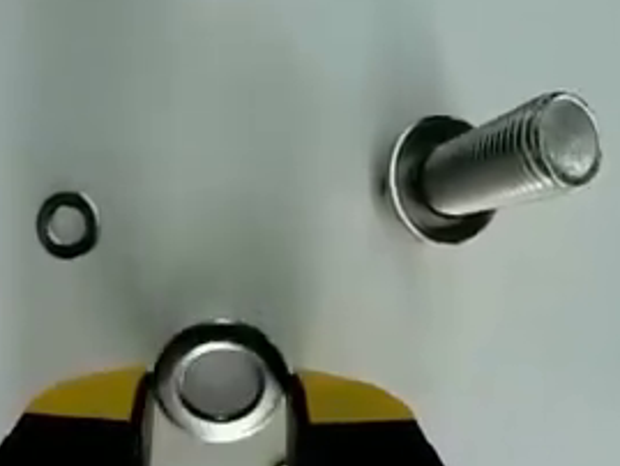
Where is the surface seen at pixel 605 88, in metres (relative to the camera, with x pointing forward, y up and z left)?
(0.161, 0.049, -0.118)

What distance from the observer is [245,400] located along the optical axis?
13.0cm

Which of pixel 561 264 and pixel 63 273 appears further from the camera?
pixel 561 264

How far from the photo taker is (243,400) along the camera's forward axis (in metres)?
0.130

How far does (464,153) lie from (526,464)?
0.388ft

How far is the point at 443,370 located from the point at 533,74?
10.1cm

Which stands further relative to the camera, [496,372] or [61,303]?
[496,372]

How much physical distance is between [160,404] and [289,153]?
7.9 centimetres

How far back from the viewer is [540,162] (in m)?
0.080

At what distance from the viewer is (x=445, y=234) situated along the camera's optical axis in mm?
129

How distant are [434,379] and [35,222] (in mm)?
126

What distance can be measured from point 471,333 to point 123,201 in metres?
0.111

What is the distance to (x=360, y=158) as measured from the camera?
140 millimetres

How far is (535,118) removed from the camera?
0.262 feet

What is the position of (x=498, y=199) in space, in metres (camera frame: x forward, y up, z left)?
(0.102, 0.006, -0.042)

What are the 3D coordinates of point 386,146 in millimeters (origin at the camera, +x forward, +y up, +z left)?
(141, 25, -23)

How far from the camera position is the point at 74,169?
4.91 inches

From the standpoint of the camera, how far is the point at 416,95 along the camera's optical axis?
0.144 m

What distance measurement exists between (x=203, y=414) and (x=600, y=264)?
5.59 inches

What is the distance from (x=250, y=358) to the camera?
0.428ft
